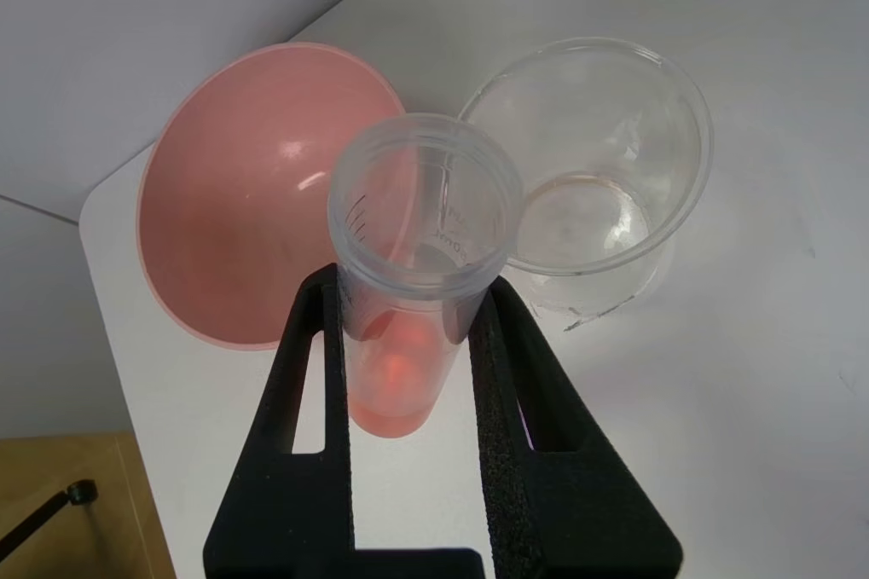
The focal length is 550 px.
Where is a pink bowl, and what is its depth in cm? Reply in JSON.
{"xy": [234, 241], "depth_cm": 32.0}
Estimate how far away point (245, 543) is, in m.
0.068
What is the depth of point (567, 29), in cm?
29.0
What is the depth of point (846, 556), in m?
0.214
